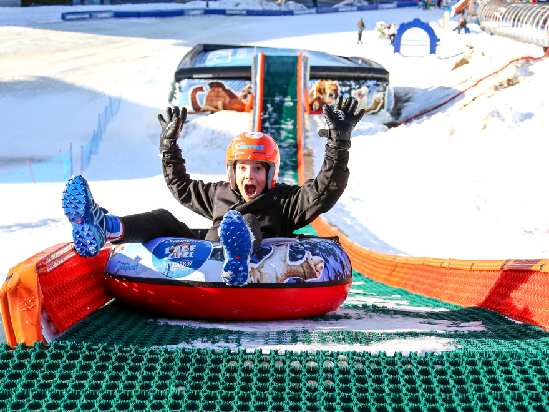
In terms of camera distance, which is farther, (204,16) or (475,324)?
(204,16)

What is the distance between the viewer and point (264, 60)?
491 inches

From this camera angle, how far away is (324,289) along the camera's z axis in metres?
3.17

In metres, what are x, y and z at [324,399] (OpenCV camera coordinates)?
(0.17, 0.67, 1.88)

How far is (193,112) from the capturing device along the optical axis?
39.9 ft

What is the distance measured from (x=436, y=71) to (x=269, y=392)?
1630cm

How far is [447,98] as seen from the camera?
47.2 ft

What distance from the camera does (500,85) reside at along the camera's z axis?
505 inches

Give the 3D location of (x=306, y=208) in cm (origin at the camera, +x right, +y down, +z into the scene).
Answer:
(20, 1, 334)

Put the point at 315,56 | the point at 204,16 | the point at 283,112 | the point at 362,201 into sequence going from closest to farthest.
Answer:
1. the point at 362,201
2. the point at 283,112
3. the point at 315,56
4. the point at 204,16

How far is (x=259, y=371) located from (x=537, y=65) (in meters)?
13.4

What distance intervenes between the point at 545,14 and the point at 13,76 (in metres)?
16.3

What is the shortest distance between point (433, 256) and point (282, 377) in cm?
566

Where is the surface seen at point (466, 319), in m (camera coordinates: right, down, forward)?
(1.20, 0.71, 3.38)

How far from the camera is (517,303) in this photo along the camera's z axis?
10.9 feet

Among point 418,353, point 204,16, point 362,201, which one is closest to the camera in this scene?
point 418,353

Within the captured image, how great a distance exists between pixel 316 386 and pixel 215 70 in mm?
10737

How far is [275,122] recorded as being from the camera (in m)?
10.8

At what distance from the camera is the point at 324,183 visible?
3216 mm

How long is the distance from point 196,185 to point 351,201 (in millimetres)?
5613

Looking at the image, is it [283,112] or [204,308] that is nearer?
[204,308]

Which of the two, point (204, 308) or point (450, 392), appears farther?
point (204, 308)

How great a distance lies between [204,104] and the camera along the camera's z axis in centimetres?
1213
